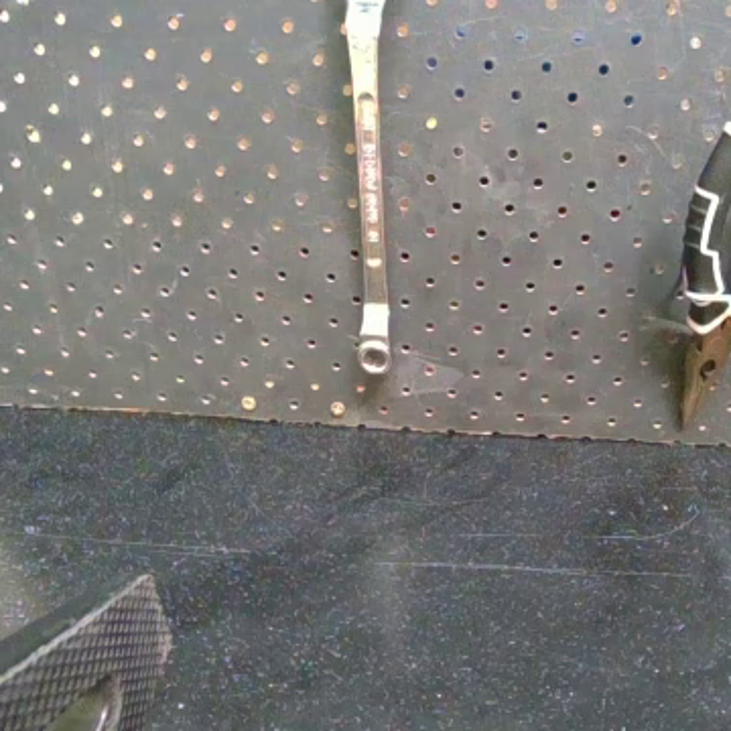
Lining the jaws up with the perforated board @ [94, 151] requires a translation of 198 mm left and 26 mm up.
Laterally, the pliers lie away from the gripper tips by 114 mm right.
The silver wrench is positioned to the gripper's left.
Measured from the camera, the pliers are 322 mm away.
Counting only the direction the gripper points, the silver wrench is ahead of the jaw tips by 243 mm.
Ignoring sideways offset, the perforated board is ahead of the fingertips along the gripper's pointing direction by 251 mm.
